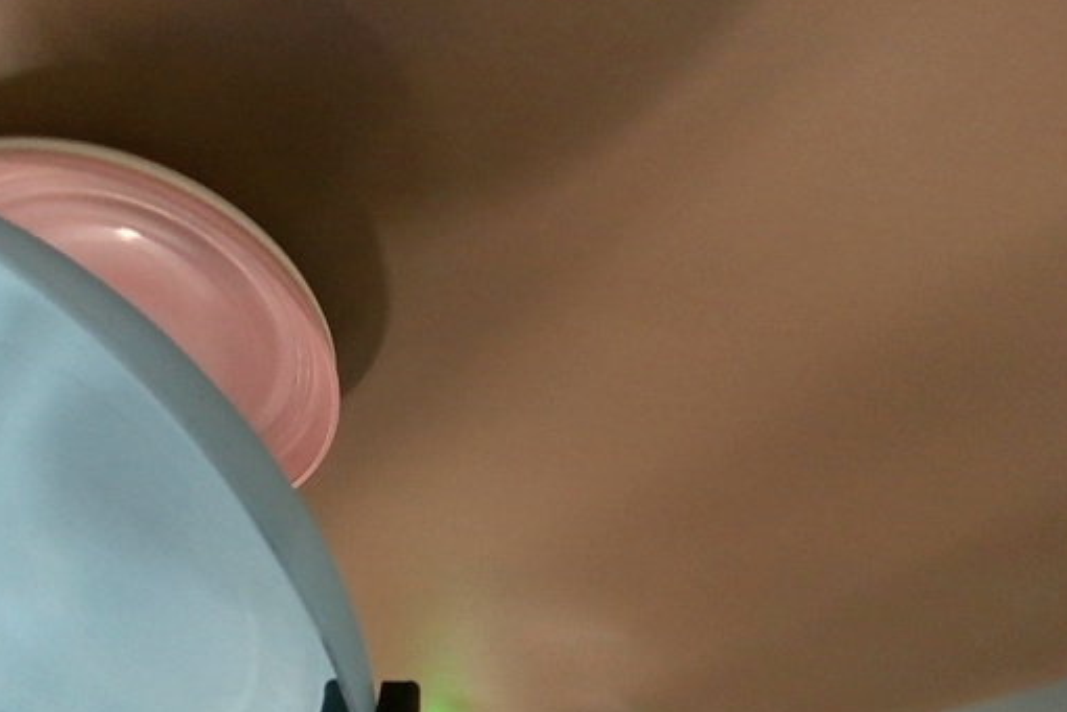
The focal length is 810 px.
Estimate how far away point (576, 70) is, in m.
0.256
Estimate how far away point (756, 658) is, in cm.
58.0
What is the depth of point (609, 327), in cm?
34.1
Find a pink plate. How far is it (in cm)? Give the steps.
Location: (160, 237)
Edge pixels: (0, 138), (338, 405)
Size in pixels = √((338 − 0)² + (405 − 138)²) = 431 px
True size ≈ 15.0 cm
Distance from the camera = focal length × true size ÷ size in pixels = 810 × 15.0 ÷ 431 = 28.2 cm
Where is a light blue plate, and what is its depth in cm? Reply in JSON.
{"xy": [42, 572], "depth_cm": 20.0}
